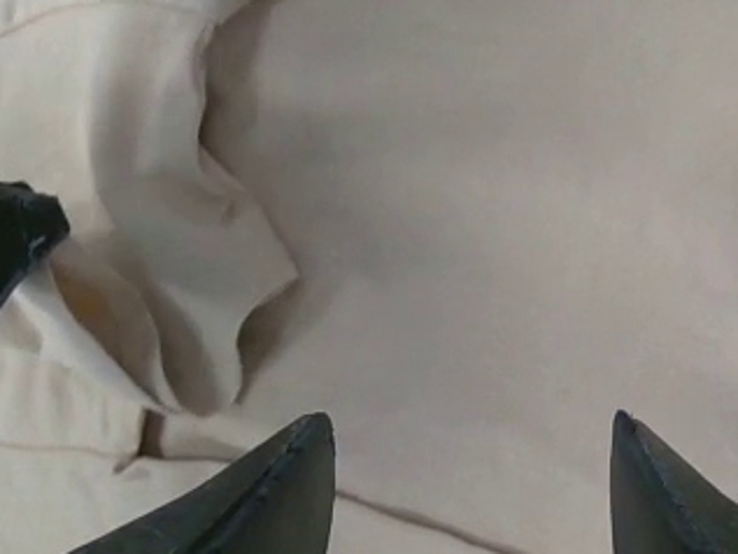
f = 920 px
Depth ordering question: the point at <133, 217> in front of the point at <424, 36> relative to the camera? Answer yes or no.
No
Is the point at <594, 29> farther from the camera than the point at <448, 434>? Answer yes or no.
No
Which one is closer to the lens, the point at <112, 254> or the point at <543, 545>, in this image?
Between the point at <112, 254> and the point at <543, 545>, the lens is nearest to the point at <543, 545>.
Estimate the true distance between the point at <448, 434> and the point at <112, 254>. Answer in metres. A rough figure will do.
A string stretched from the point at <448, 434> to the point at <112, 254> would measure 0.13 meters.
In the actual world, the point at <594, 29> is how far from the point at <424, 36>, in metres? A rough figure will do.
The distance from the point at <594, 29> to the point at <424, 36> is 0.05 meters.
